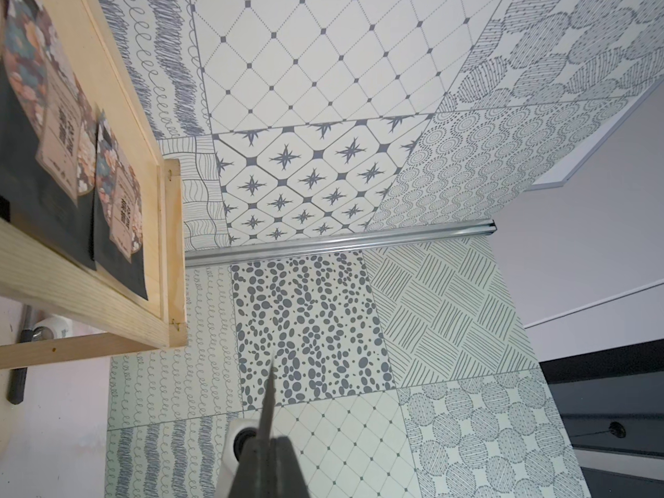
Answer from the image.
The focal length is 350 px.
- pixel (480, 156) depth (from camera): 72.3 cm
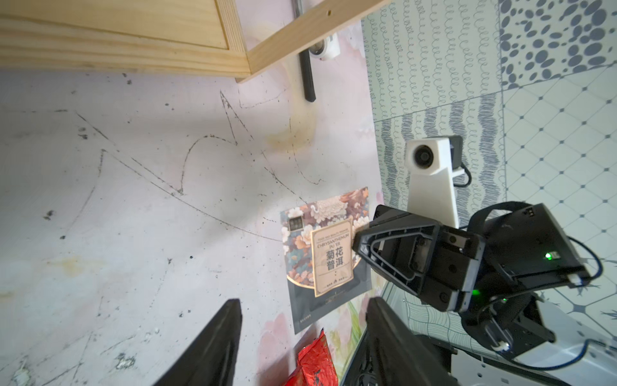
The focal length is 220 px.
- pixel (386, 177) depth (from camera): 66.4 cm
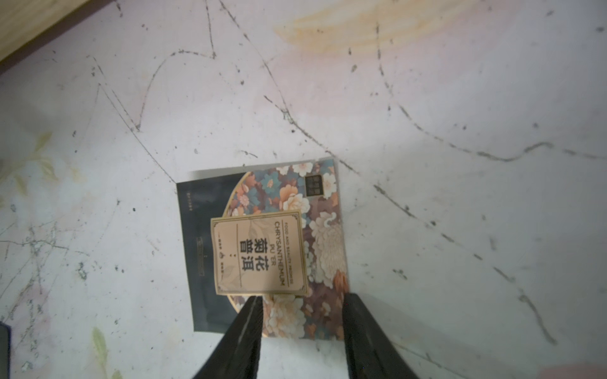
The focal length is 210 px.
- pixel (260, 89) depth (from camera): 11.6 cm
